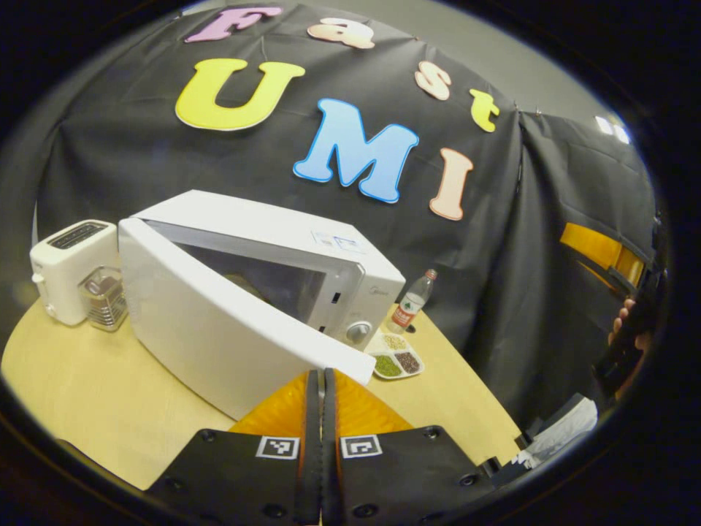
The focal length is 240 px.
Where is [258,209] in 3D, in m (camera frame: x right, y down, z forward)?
(-0.190, -0.130, 0.452)

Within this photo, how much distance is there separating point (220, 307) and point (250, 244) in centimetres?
16.3

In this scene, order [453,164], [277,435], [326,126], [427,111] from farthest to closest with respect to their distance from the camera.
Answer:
[453,164] → [427,111] → [326,126] → [277,435]

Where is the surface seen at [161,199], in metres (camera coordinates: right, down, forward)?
(-0.500, -0.205, 0.455)

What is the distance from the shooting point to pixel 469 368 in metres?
0.602

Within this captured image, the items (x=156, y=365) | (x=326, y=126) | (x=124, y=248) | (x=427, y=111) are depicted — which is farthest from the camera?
(x=427, y=111)

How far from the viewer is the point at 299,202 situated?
2.116ft

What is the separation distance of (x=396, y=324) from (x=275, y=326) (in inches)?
21.66

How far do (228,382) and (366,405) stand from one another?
17.8 centimetres

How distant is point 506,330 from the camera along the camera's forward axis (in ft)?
2.807

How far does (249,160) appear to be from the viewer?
53.2cm

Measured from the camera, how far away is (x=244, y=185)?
0.557m

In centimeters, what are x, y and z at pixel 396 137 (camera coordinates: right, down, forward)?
(16.9, -46.6, 66.1)

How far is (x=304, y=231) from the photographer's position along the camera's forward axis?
1.350ft

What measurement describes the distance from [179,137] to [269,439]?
0.709 meters

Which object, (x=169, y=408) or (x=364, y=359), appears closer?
(x=364, y=359)

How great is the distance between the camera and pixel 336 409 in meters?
0.091

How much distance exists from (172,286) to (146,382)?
273 millimetres

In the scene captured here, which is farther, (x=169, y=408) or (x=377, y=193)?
(x=377, y=193)

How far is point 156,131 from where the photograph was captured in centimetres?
36.0

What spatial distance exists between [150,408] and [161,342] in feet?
0.494

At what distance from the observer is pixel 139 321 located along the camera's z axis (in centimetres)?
23.1

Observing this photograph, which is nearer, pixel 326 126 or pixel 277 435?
pixel 277 435
